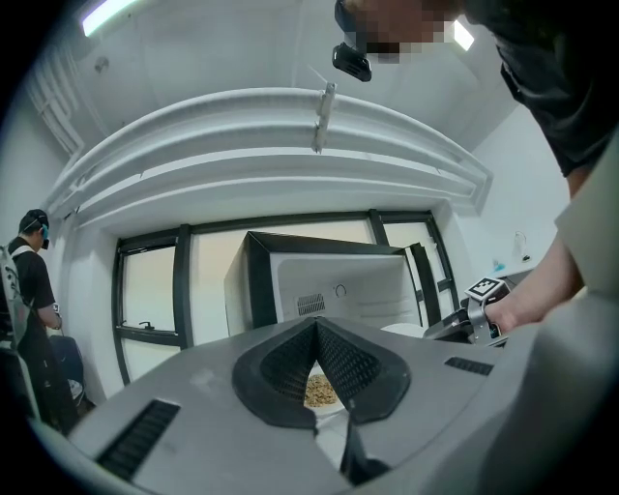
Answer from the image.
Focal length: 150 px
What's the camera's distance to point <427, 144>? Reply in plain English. The camera is 830 mm from point <427, 144>.
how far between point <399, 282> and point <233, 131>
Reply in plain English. 1018 mm
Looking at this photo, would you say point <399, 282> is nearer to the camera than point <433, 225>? Yes.
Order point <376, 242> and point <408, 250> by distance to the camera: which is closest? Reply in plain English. The closer one is point <408, 250>.
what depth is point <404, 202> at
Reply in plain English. 1258 mm from the camera.
